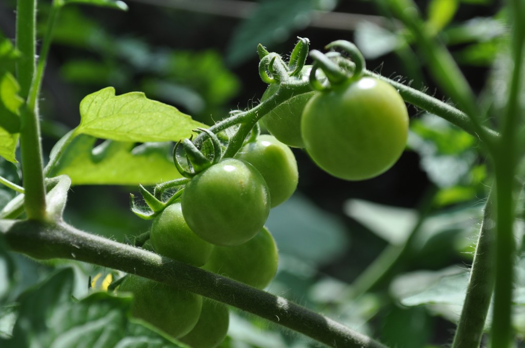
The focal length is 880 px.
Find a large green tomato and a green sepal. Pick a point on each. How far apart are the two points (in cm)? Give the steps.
Large green tomato: at (356, 129), depth ≈ 19.6 cm
Green sepal: at (299, 56), depth ≈ 22.2 cm
Difference in the image plane ≈ 2.3 cm
Depth difference = 22.2 - 19.6 = 2.6 cm
Straight-line distance = sqrt(difference in the image plane^2 + depth difference^2) = sqrt(2.3^2 + 2.6^2) = 3.5 cm
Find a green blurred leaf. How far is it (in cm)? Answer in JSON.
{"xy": [115, 163], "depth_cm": 28.3}
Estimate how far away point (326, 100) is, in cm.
19.9
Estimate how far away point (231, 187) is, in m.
0.213
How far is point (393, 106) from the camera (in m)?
0.196
